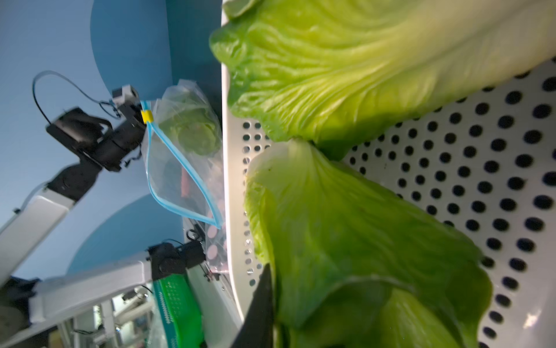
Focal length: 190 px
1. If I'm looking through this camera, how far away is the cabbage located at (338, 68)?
6.9cm.
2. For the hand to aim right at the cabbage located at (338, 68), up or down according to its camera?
Up.
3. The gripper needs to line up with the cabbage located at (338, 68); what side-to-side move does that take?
1.7cm right.
